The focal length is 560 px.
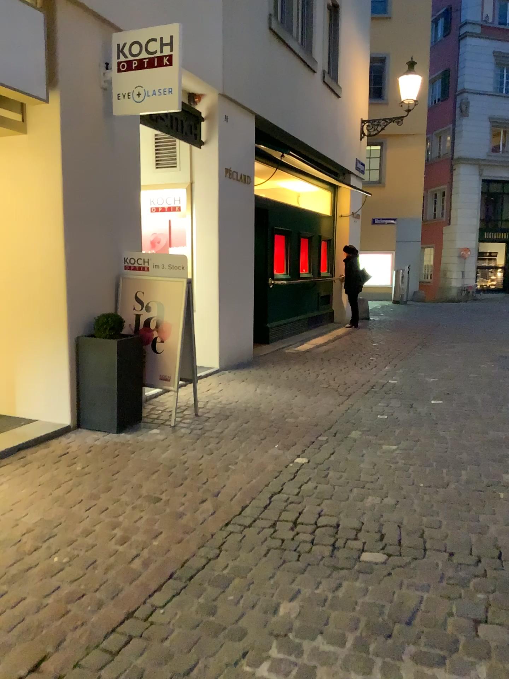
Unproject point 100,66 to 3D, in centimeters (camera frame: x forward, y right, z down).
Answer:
(431, -117, -204)

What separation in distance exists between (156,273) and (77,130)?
1.22 m

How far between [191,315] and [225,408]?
90 centimetres

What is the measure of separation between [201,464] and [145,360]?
47.7 inches

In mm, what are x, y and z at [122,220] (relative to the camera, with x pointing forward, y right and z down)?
(4570, -1070, -911)

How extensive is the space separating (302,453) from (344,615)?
5.94 ft

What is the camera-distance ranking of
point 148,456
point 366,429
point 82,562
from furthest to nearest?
1. point 366,429
2. point 148,456
3. point 82,562

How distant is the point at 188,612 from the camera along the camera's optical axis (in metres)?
2.09

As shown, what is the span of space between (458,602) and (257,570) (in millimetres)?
799

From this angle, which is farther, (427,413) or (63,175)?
(427,413)

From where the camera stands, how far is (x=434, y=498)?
3.01m

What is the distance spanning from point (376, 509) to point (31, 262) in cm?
304

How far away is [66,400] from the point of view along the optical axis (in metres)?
4.24

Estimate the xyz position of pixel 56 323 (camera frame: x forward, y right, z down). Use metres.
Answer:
(4.23, -1.49, -0.06)

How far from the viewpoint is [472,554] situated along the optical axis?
243cm

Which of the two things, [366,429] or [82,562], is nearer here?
[82,562]

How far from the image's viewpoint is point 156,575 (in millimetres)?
2348

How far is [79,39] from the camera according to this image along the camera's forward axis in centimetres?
411

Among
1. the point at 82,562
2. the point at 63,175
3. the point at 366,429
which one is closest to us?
the point at 82,562

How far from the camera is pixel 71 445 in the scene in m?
3.87

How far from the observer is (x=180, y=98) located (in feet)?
13.9

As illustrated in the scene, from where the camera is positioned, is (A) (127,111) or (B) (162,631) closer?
(B) (162,631)

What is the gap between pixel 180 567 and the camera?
2.41m
